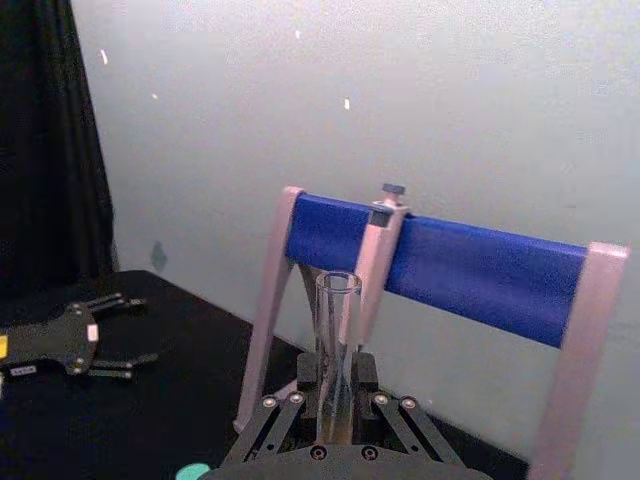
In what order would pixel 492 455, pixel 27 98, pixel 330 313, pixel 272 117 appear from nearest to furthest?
pixel 330 313
pixel 492 455
pixel 272 117
pixel 27 98

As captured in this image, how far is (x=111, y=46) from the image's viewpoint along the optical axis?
2.562 ft

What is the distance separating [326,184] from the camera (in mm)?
519

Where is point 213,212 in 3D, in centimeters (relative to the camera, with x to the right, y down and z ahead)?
(-18.4, -4.9, 69.6)

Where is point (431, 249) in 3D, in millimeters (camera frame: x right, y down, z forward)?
(91, 7, 316)

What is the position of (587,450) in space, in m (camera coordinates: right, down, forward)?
(0.262, 0.204, 0.379)

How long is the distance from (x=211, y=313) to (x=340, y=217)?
0.430 m

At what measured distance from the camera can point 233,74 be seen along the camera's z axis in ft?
1.909

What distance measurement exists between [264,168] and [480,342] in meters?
0.374

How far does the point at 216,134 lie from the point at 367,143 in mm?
290

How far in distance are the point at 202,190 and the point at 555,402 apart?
606mm

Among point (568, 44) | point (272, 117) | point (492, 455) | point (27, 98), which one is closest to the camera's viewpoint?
point (568, 44)

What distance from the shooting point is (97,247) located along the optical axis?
942 mm

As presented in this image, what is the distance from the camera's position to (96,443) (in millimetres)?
423

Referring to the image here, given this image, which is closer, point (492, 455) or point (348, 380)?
point (348, 380)

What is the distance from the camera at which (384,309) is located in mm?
501

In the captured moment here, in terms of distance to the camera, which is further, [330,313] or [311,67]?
[311,67]

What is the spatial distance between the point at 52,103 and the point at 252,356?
778mm

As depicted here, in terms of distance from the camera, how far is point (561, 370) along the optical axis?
0.822 ft

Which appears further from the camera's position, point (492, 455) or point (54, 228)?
point (54, 228)

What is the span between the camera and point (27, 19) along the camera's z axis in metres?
0.801

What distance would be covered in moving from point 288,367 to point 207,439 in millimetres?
160

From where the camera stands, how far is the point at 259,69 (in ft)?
1.794
